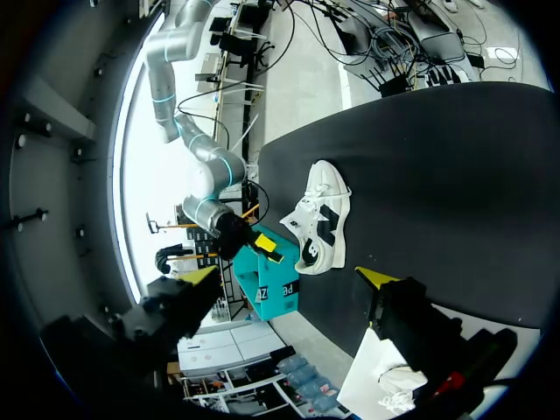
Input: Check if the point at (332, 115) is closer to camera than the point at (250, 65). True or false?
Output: true
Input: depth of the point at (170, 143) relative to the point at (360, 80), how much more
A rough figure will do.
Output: 152 cm
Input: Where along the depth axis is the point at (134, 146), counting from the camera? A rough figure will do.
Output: 230 cm
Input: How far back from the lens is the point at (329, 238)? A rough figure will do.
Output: 41 cm
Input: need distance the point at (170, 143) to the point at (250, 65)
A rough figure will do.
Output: 229 cm
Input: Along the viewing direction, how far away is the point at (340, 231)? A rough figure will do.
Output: 43 cm
